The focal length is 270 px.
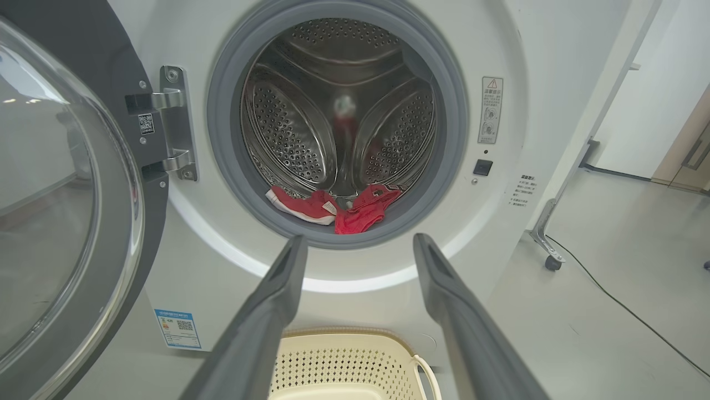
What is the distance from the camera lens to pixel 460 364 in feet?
0.224

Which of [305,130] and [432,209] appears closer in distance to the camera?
[432,209]

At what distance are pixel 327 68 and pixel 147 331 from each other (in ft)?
2.018

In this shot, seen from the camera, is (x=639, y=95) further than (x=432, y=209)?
Yes

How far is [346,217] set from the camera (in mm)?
418

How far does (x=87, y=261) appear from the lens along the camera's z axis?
0.212m

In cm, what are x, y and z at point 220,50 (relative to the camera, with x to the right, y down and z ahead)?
(-13.9, -16.7, 27.4)

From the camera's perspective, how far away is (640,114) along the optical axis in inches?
85.49

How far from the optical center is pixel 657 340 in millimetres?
721

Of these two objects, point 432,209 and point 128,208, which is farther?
point 432,209

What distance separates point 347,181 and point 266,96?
0.246 m

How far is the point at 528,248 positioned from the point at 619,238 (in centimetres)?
64.2

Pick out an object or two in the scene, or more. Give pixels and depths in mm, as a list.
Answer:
- door [61,223]: 196 mm

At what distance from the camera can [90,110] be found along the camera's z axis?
0.159 metres

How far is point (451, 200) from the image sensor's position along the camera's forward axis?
1.206 feet

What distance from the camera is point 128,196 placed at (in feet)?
0.630

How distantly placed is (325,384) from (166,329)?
29.3cm

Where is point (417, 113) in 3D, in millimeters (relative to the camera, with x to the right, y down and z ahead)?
(137, -217, 593)
